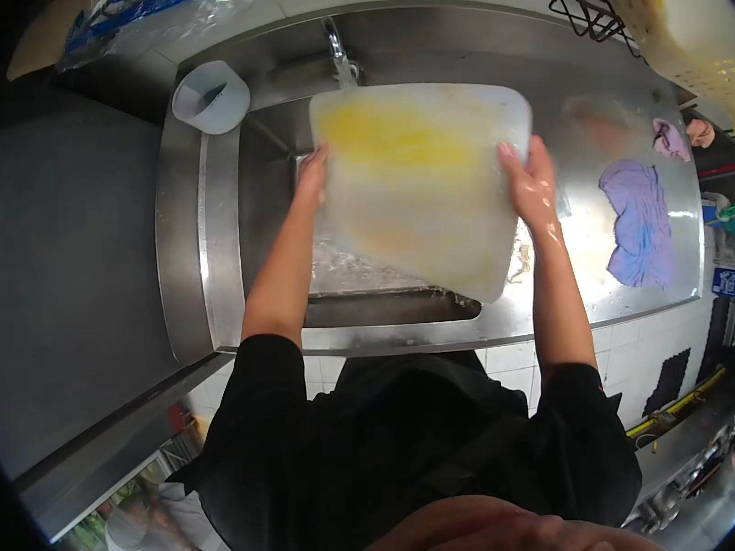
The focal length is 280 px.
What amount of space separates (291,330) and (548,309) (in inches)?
13.81

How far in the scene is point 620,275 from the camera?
18.93 inches

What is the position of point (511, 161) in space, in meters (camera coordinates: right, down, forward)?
(0.170, -0.135, 0.285)

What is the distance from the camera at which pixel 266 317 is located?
0.36 meters

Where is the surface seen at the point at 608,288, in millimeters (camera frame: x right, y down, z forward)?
(578, 38, 496)

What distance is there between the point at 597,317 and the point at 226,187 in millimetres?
928

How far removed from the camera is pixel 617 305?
1.610 feet

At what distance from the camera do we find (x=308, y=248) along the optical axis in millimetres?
467

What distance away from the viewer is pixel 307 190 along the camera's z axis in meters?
0.47

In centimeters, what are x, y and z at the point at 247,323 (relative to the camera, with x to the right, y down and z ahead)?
(-16.4, 6.6, 35.9)

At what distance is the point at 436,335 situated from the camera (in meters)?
0.55

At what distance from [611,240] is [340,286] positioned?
2.672 feet

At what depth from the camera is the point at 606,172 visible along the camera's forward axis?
0.46 metres

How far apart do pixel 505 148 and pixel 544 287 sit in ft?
0.63

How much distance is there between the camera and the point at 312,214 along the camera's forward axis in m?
0.48

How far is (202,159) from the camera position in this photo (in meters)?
0.57
